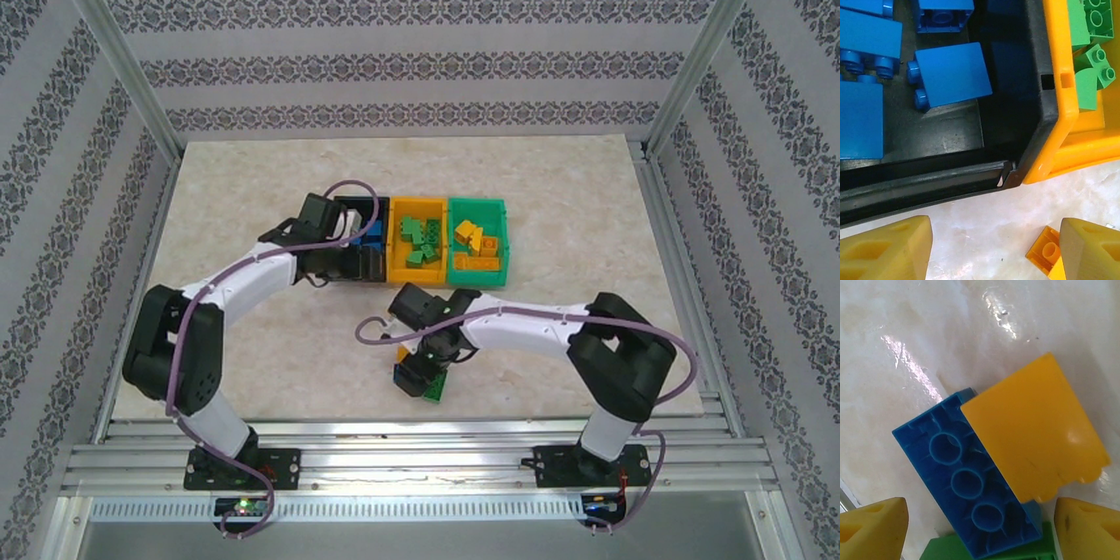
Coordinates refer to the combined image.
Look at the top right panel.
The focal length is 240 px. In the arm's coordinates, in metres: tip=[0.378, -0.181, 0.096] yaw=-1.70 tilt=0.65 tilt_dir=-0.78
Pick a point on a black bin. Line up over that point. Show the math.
Black bin: pixel (913, 189)
Going straight down, the gripper lands at: (961, 204)
Offset right in the image ≈ -0.027 m
Offset up in the image ≈ 0.012 m
Image right, in the arm's axes = (cos(yaw), sin(yaw)) = (cos(-1.70), sin(-1.70)) = (-0.129, -0.992)
Image up, in the arm's axes = (-sin(yaw), cos(yaw)) = (0.992, -0.129)
Move = offset right × image right + offset up × image up = -0.027 × (-0.129, -0.992) + 0.012 × (0.992, -0.129) = (0.015, 0.025) m
Goal = tip + move = (0.378, -0.181) + (0.015, 0.025) = (0.393, -0.156) m
Length of the move = √(0.015² + 0.025²) = 0.029 m
Lined up before the move (within 0.02 m)? 0.029 ≥ 0.02, so no
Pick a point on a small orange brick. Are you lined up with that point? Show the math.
Small orange brick: pixel (1046, 251)
Going straight down, the gripper lands at: (961, 204)
Offset right in the image ≈ 0.073 m
Offset up in the image ≈ -0.045 m
Image right, in the arm's axes = (cos(yaw), sin(yaw)) = (cos(-1.70), sin(-1.70)) = (-0.129, -0.992)
Image up, in the arm's axes = (-sin(yaw), cos(yaw)) = (0.992, -0.129)
Move = offset right × image right + offset up × image up = 0.073 × (-0.129, -0.992) + (-0.045) × (0.992, -0.129) = (-0.054, -0.067) m
Goal = tip + move = (0.378, -0.181) + (-0.054, -0.067) = (0.324, -0.248) m
Length of the move = √((-0.054)² + (-0.067)²) = 0.086 m
Lined up (within 0.02 m)? 0.086 ≥ 0.02, so no
